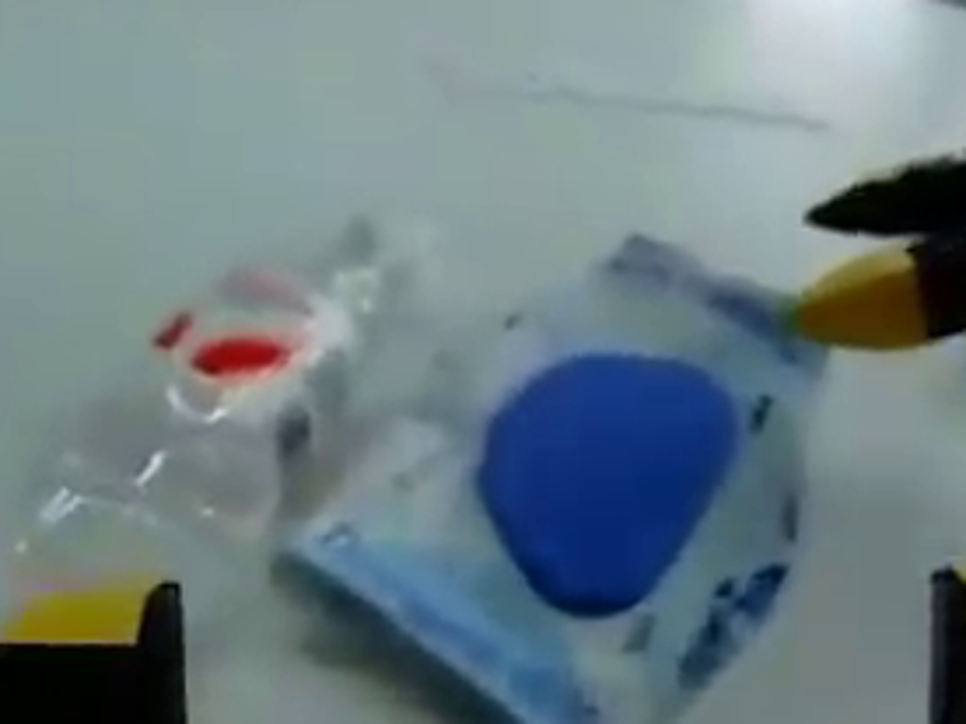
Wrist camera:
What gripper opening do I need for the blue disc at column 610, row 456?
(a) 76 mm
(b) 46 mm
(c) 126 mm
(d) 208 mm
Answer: a
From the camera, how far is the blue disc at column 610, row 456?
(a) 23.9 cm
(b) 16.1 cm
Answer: a
